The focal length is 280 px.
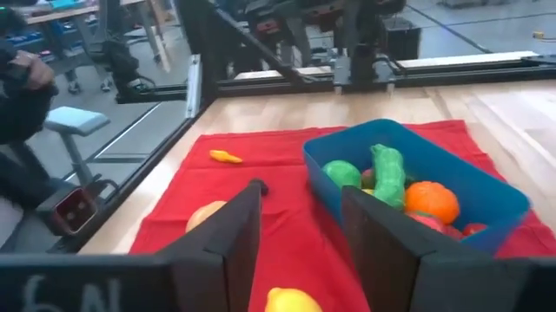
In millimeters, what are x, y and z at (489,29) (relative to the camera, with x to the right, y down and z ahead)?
(2725, -1603, 3550)

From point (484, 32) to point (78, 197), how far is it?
4.57m

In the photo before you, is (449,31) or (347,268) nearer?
(347,268)

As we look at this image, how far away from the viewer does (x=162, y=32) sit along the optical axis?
16.136ft

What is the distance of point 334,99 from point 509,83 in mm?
344

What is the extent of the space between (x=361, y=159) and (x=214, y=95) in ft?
1.47

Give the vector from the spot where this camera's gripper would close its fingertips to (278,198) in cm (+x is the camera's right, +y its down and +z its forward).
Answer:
(-0.8, 3.8, 24.9)

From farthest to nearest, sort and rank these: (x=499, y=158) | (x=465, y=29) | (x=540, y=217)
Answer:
(x=465, y=29), (x=499, y=158), (x=540, y=217)

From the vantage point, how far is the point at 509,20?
12.412 feet

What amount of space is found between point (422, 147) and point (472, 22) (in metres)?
4.74

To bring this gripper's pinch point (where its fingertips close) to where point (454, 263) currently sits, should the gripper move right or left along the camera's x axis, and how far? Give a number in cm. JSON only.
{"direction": "right", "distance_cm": 2.4}

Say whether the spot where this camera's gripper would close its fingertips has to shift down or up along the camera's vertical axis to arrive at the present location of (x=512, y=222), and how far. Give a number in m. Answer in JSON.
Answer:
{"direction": "down", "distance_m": 0.033}

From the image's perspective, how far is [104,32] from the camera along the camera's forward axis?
0.66 meters

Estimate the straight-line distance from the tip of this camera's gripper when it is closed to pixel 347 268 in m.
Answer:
0.19

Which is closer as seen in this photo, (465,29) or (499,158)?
(499,158)

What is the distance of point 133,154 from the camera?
227.1 cm

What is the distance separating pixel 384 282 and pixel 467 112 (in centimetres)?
51.8

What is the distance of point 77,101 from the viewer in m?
3.69

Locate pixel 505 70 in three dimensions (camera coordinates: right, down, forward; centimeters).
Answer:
(46.6, -17.2, 56.6)

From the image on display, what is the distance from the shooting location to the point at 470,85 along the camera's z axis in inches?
22.39

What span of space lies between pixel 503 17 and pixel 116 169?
506.6cm

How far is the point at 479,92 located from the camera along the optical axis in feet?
1.76

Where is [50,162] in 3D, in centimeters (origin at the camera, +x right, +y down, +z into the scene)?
(-191.0, 6.5, 234.5)

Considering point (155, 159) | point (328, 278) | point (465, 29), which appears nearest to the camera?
point (328, 278)

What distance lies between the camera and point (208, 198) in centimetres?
37.8

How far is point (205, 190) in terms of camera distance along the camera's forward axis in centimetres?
39.5

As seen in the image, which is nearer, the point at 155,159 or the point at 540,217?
the point at 540,217
